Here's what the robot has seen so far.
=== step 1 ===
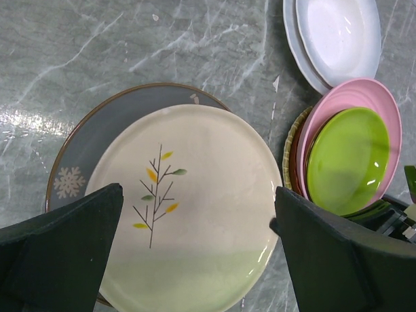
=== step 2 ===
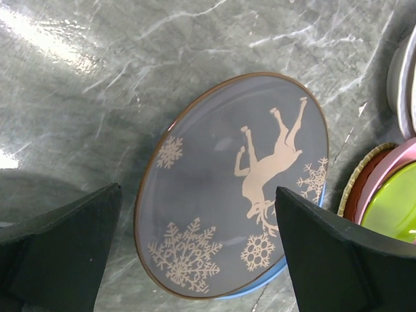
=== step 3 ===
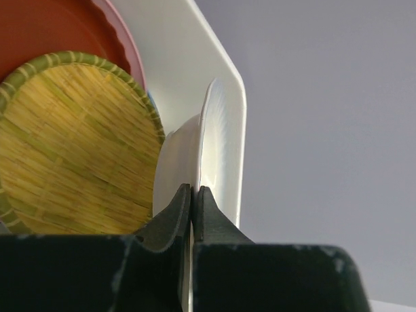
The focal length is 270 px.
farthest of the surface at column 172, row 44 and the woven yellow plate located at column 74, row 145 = the surface at column 172, row 44
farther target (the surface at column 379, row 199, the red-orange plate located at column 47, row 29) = the surface at column 379, row 199
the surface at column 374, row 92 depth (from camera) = 35.8 cm
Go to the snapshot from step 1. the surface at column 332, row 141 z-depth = 34.3 cm
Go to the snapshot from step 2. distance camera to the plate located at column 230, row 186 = 24.0 cm
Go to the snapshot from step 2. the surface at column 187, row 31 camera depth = 21.5 cm
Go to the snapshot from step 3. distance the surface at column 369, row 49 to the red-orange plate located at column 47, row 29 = 34.1 cm
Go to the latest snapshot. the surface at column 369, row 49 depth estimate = 31.9 cm
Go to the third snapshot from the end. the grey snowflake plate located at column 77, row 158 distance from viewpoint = 20.6 cm
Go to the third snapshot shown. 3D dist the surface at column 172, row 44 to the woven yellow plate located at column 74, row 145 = 16.6 cm
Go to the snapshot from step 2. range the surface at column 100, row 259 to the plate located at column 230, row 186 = 13.9 cm
